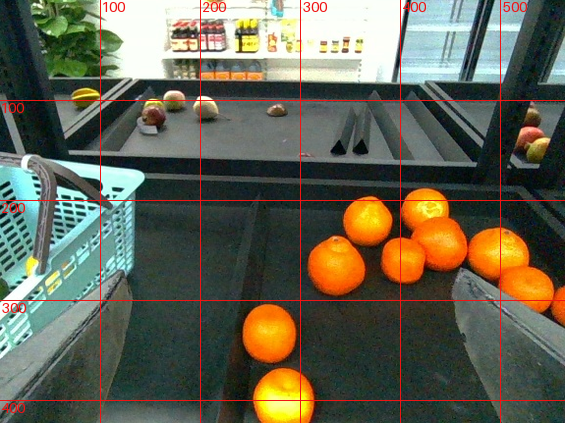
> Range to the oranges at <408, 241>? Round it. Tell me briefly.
69 centimeters, roughly.
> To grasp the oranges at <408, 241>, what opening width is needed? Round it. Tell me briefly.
Something like 7 centimeters.
